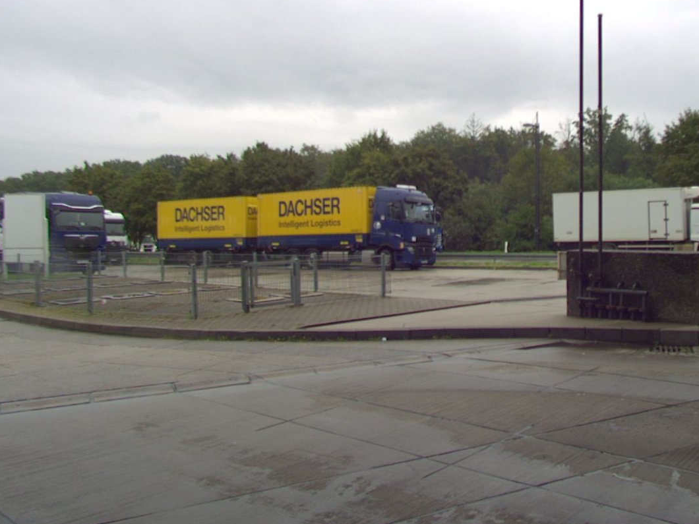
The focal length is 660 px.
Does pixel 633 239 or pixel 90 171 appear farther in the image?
pixel 90 171

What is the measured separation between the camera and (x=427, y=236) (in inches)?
1232

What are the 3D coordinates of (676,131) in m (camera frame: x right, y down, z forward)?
(22.44, -8.72, 42.55)

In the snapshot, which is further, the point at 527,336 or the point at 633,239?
the point at 633,239

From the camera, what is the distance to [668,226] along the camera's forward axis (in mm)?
33653

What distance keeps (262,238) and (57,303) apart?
2292 cm

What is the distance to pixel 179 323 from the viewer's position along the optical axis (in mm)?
11424

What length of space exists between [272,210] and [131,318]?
24194 mm

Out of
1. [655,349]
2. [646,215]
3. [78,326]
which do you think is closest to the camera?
[655,349]

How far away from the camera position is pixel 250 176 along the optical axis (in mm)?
61548

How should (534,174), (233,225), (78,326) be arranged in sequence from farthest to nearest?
(534,174), (233,225), (78,326)

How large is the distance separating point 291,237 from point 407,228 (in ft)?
24.5

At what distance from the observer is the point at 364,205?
31.8 metres

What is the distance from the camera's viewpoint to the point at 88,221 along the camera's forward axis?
32.0m

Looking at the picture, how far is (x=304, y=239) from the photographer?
34.5 metres

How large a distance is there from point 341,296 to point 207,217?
26.2 meters

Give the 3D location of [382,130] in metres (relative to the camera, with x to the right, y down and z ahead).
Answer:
(2.85, -10.99, 56.35)

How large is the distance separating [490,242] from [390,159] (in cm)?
1147

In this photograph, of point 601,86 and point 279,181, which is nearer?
point 601,86

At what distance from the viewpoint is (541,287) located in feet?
64.9

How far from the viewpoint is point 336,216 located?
32963mm

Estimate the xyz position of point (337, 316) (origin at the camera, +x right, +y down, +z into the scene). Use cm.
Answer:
(-19, 91, 1147)

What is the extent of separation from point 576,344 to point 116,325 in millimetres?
7588
